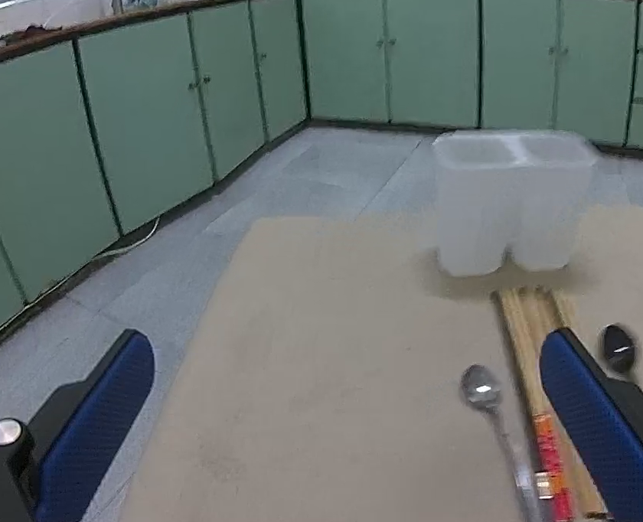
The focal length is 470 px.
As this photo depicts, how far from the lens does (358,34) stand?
2.16 metres

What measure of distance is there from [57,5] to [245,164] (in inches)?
45.39

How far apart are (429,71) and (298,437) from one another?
84.48 inches

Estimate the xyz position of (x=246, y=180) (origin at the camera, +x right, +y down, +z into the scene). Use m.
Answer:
(-0.331, -0.348, 2.018)

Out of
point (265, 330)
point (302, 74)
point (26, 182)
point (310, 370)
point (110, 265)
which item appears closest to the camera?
point (310, 370)

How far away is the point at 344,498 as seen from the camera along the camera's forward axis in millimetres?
269

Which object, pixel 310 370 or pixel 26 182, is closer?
pixel 310 370

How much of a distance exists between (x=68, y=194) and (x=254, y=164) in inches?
40.27

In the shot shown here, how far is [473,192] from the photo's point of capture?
39.4 centimetres

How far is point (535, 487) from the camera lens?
9.87 inches

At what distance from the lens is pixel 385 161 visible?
2.05m

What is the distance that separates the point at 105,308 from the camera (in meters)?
1.30

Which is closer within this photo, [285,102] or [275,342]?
[275,342]

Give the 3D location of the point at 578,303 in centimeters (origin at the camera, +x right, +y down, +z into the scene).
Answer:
(23.5, 4.5, 38.7)

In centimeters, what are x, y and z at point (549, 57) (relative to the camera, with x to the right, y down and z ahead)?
(102.9, -90.0, 179.5)

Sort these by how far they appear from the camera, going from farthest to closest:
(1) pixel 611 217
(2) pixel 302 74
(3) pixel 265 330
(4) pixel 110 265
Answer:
1. (2) pixel 302 74
2. (4) pixel 110 265
3. (1) pixel 611 217
4. (3) pixel 265 330

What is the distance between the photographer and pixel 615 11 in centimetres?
152.7

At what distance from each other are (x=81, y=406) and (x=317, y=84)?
8.330 ft

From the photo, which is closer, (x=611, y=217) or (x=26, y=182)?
(x=611, y=217)

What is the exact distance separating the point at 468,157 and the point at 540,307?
0.16m

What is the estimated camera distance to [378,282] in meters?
0.45

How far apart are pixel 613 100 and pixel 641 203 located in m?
0.59

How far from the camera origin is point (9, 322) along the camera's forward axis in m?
1.19
